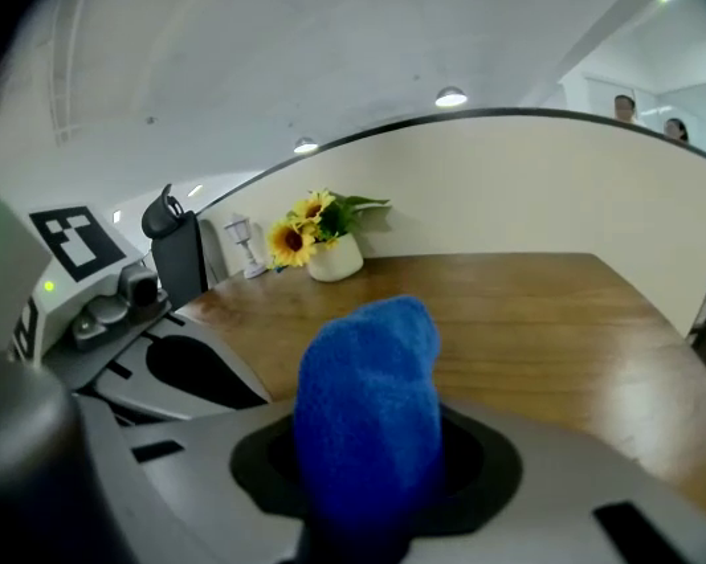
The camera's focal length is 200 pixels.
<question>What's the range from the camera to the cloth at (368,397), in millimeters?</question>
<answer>About 59 millimeters.</answer>
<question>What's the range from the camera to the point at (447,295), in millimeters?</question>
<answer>About 253 millimeters.</answer>
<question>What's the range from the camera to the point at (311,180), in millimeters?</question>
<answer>About 448 millimeters.</answer>
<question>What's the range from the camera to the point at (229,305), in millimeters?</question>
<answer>About 439 millimeters.</answer>
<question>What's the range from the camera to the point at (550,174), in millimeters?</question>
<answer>About 226 millimeters.</answer>
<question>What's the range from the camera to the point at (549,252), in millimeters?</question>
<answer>About 277 millimeters.</answer>
